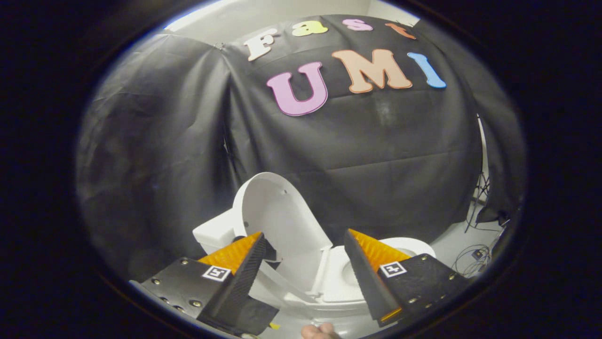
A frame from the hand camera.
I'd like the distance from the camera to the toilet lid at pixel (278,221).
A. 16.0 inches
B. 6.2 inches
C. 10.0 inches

A

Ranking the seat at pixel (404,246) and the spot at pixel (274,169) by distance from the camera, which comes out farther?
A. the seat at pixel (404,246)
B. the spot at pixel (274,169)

B

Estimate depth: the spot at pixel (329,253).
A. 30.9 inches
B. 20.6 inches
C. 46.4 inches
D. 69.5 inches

B

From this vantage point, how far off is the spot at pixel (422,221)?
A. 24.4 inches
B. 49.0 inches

A

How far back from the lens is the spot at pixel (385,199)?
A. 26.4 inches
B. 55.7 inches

A

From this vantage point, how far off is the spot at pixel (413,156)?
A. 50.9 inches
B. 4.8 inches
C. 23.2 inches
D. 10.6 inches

C

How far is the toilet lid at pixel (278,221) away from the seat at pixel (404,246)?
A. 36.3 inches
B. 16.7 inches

B

